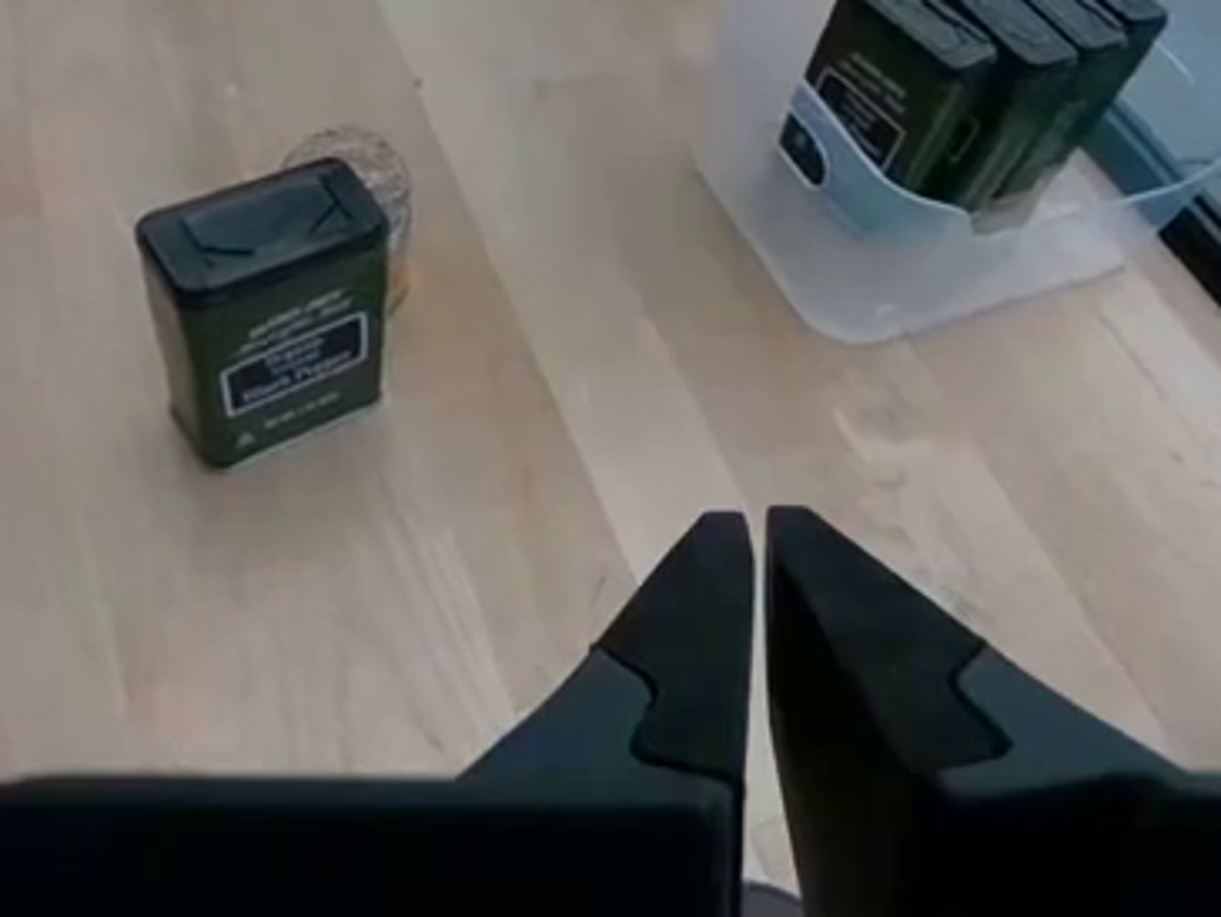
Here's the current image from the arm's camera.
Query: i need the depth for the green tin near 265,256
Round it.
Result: 11in
